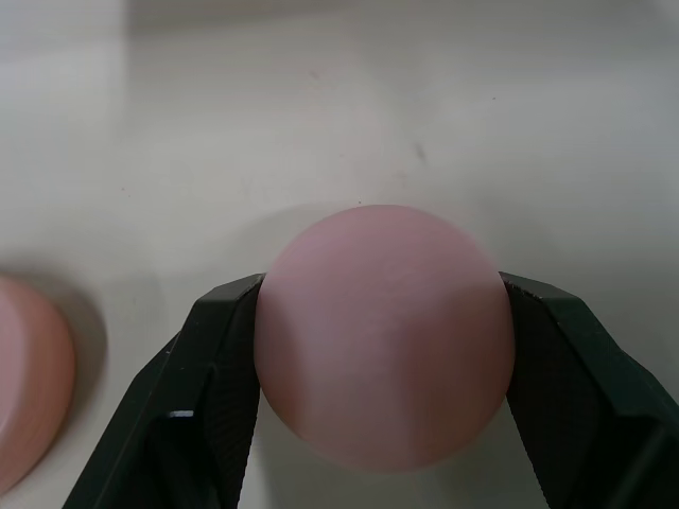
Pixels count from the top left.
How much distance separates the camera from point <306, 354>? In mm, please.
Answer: about 80 mm
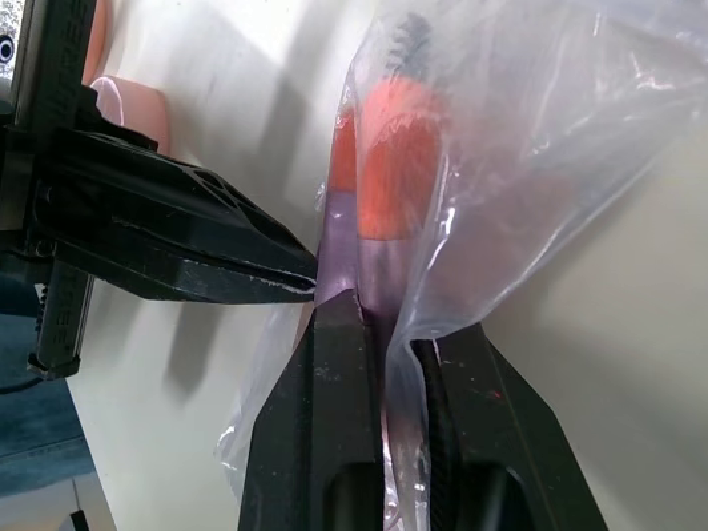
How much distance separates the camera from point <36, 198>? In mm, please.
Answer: about 120 mm
